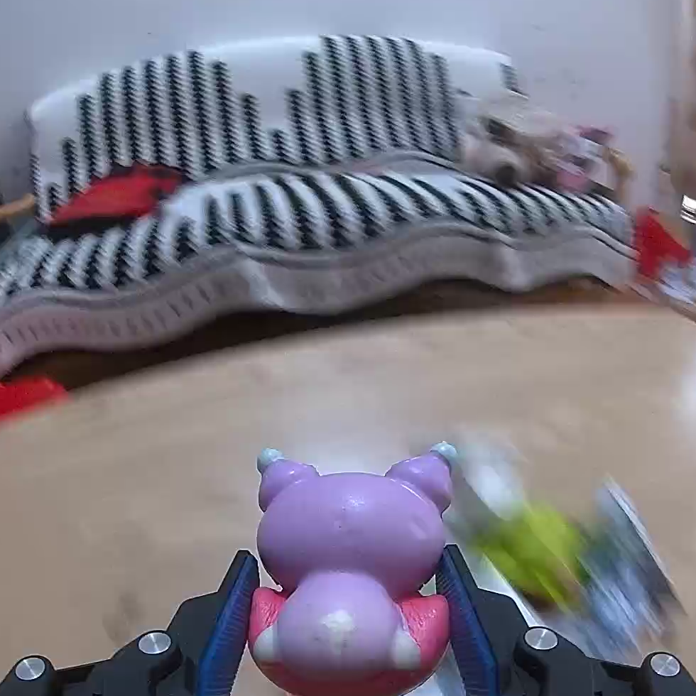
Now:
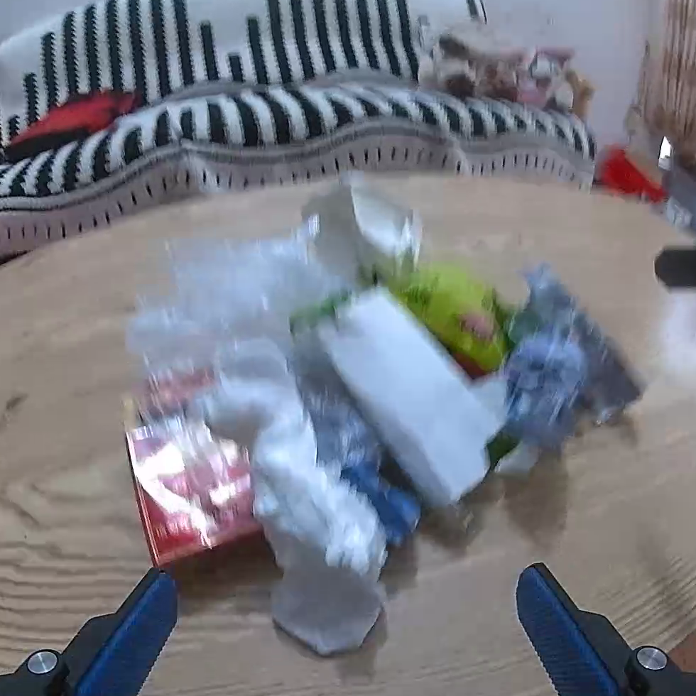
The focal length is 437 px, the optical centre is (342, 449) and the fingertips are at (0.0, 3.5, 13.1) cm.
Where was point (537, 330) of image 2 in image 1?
[609, 568]
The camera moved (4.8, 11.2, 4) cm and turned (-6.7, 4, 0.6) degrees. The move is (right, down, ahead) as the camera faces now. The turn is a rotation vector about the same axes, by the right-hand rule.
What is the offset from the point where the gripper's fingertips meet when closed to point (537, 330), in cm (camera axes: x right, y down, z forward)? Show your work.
In image 1: (609, 568)
Lens distortion: too large to triangulate
Depth ≈ 22.7 cm
Right of the camera ≈ 11.2 cm
Down from the camera ≈ -6.8 cm
Offset = (right, down, depth) - fingertips = (11.2, -6.8, 22.7) - (0.0, 3.5, 13.1) = (11.2, -10.3, 9.6) cm
Is that point where the fingertips would close? no
